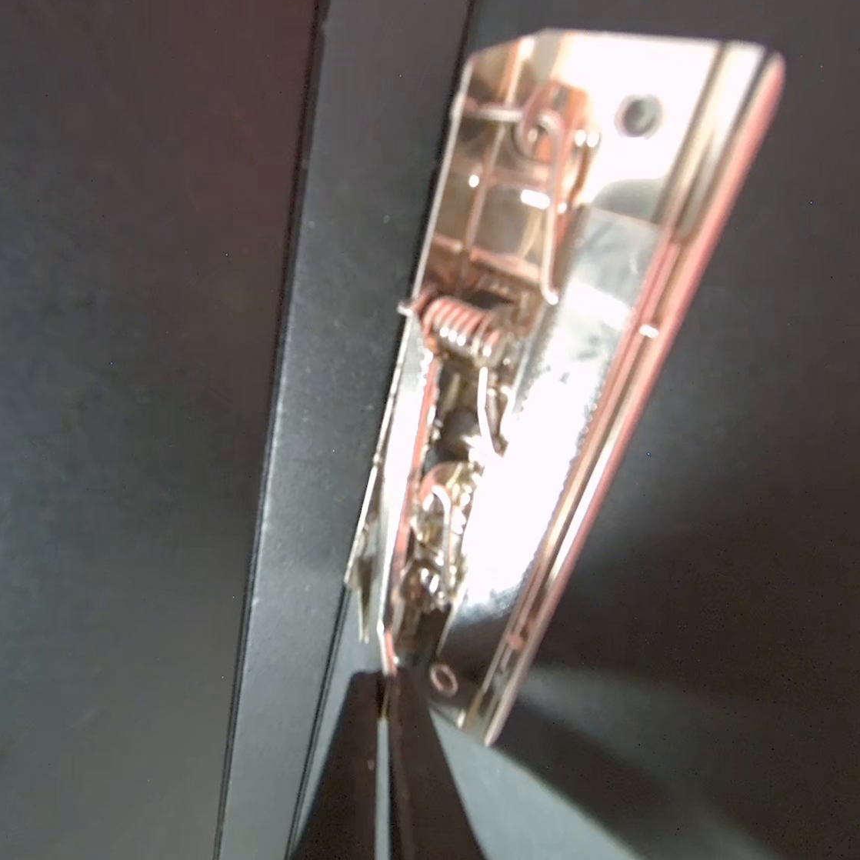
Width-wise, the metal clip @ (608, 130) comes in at 38 millimetres.
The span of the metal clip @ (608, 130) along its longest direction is 98 millimetres.
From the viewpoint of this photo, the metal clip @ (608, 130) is 63 millimetres away.
